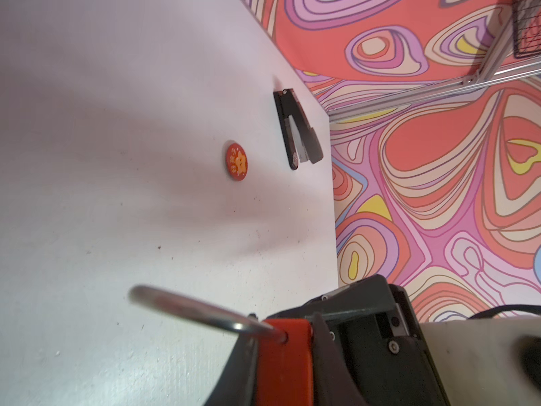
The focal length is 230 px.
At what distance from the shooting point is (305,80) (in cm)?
64.2

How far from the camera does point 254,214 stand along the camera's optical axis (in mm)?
361

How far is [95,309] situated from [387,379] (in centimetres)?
20.7

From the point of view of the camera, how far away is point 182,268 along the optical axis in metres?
0.241

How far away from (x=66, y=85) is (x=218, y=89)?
0.170 m

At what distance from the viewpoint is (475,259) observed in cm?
62.5

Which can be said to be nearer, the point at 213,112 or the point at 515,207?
the point at 213,112

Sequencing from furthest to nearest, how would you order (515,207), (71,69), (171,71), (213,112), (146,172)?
(515,207) > (213,112) > (171,71) > (146,172) > (71,69)

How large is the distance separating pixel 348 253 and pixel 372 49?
59.1cm

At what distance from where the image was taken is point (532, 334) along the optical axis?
85mm

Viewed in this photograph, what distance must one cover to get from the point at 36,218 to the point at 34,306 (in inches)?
2.01

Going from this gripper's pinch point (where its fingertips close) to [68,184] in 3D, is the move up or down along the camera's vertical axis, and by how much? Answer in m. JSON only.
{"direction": "up", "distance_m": 0.062}

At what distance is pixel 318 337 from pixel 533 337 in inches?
3.48

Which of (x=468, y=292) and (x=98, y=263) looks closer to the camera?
(x=98, y=263)

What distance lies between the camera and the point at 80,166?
0.569ft

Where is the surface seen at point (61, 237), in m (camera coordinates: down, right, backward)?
(0.022, -0.142, -0.163)

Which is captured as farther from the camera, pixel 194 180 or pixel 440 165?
pixel 440 165

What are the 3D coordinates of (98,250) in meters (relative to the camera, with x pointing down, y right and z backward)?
(0.034, -0.130, -0.180)

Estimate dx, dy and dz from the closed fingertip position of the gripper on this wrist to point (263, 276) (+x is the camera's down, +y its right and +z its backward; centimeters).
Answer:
(6.3, -1.4, -28.0)

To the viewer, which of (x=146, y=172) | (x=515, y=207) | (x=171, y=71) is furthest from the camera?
(x=515, y=207)

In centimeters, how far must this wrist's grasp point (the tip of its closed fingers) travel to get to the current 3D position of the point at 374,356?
9.1

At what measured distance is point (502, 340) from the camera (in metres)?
0.095

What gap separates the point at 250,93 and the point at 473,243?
72.8 centimetres

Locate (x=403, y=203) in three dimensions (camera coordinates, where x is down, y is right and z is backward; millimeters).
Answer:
(0, 440, -728)

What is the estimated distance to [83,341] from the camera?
0.170 metres

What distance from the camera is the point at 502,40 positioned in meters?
0.489

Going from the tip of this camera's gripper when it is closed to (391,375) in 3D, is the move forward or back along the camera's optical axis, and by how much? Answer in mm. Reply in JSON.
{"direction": "forward", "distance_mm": 39}
